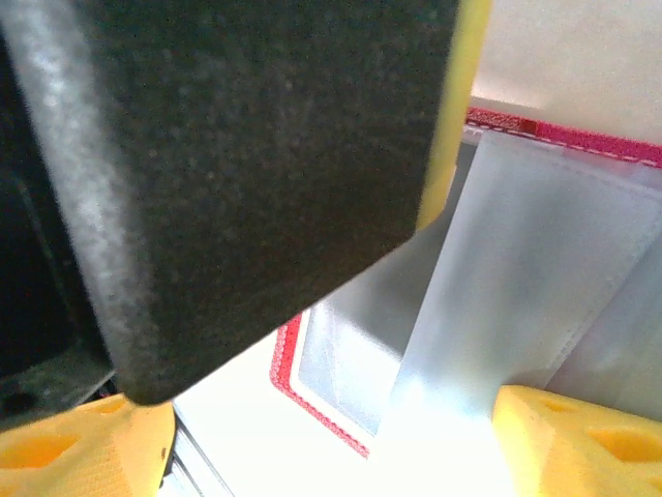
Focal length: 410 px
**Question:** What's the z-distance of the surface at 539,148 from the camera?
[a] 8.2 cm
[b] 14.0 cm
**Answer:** [a] 8.2 cm

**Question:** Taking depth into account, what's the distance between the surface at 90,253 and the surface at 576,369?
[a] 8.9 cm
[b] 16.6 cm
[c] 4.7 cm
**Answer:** [a] 8.9 cm

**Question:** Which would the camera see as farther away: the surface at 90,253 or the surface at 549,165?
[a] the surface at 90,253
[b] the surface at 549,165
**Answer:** [b] the surface at 549,165

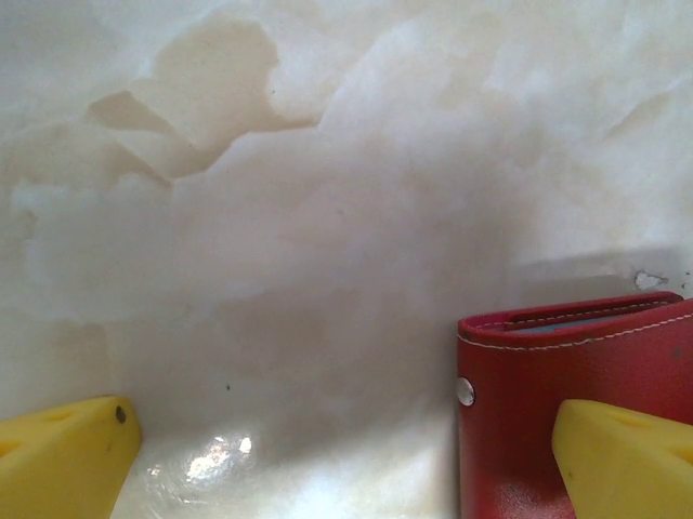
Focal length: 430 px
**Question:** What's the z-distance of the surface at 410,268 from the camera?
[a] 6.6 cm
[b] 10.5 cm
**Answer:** [b] 10.5 cm

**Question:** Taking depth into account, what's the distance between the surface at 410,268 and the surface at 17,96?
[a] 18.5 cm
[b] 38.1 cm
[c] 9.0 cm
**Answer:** [c] 9.0 cm

